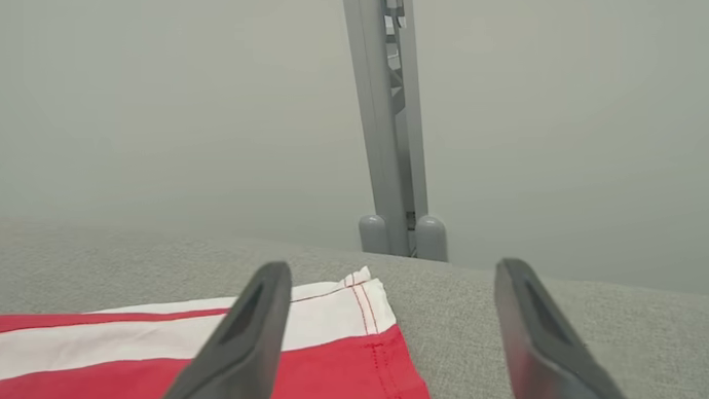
Please tell me whether the spot at pixel column 8, row 170 or the spot at pixel column 203, row 186 is farther from the camera. Use a full sentence.
Of the pair the spot at pixel column 8, row 170 and the spot at pixel column 203, row 186, the one farther out is the spot at pixel column 8, row 170.
Can you tell how far the spot at pixel column 10, row 391 is from the camera? Roughly is fine. Use a full sentence.
The scene depth at the spot at pixel column 10, row 391 is 23 cm.
How far from the camera would you say the spot at pixel column 673, row 173 is? Roughly is fine. Use a full sentence.
The range from the camera to the spot at pixel column 673, row 173 is 48 cm.
I'd like the distance from the camera to the spot at pixel column 101, row 180. Roughly is fine. Use a full sentence.
Looking through the camera, the spot at pixel column 101, row 180 is about 86 cm away.
